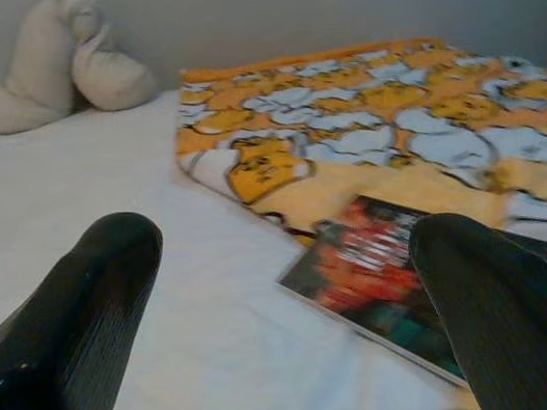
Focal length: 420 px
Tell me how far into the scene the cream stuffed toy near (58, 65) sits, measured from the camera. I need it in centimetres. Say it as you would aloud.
One hundred two centimetres.
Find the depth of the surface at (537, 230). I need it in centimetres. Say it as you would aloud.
Thirty-five centimetres.
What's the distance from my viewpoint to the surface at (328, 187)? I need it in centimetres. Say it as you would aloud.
Fifty centimetres.
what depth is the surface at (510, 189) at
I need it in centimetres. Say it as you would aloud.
Forty-one centimetres.
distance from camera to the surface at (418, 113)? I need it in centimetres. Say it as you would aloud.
Seventy-four centimetres.
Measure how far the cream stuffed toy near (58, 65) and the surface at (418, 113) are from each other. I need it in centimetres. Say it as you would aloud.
Eighty-six centimetres.
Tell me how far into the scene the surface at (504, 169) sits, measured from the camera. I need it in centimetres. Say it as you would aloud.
Forty-four centimetres.
